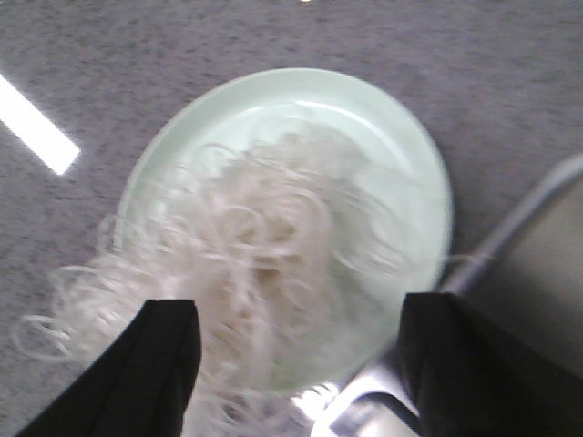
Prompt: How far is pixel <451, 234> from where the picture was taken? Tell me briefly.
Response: The scene depth at pixel <451, 234> is 237 millimeters.

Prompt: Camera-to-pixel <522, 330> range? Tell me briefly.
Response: By my estimate, pixel <522, 330> is 196 millimeters from the camera.

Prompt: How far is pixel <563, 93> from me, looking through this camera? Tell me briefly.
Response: By my estimate, pixel <563, 93> is 240 millimeters from the camera.

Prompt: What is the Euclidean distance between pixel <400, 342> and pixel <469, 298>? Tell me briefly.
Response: The Euclidean distance from pixel <400, 342> to pixel <469, 298> measures 104 millimeters.

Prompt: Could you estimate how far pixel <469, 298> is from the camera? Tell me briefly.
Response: The camera sees pixel <469, 298> at a depth of 203 millimeters.

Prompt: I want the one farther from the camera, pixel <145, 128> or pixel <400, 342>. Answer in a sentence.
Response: Given pixel <145, 128> and pixel <400, 342>, the farther one from the lens is pixel <145, 128>.

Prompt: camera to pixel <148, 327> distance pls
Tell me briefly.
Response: The camera is separated from pixel <148, 327> by 94 millimeters.

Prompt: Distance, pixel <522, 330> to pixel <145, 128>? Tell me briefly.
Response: As the crow flies, pixel <522, 330> to pixel <145, 128> is 239 millimeters.

